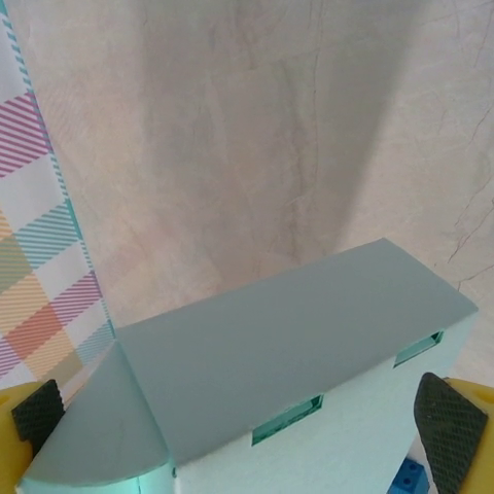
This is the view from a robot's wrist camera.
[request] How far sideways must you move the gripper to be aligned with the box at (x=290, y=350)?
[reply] 1.3 centimeters right
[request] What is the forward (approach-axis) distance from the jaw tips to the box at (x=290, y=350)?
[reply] 1.4 centimeters
